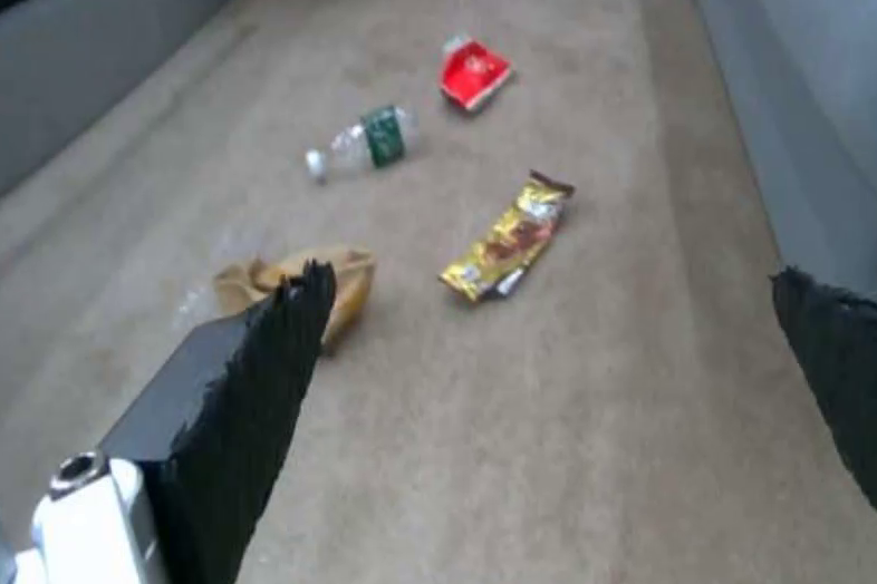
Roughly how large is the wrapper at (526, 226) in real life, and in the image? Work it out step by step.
Real size ≈ 20.0 cm
Edge pixels: (463, 297), (565, 183)
Size in pixels = √((565 − 463)² + (297 − 183)²) = 153 px
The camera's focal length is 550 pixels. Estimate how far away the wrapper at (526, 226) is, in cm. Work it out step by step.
Depth = focal length × real size ÷ size in pixels = 550 × 20.0 ÷ 153 = 71.9 cm
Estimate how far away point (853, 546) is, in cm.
43.4
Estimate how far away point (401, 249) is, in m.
0.740
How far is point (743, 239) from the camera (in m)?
0.677
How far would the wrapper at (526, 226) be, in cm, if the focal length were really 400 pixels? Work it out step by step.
Depth = focal length × real size ÷ size in pixels = 400 × 20.0 ÷ 153 = 52.3 cm
